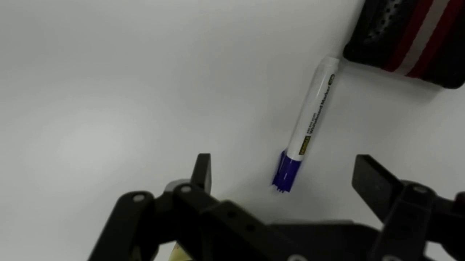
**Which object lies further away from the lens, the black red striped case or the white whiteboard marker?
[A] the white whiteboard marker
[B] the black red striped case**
[A] the white whiteboard marker

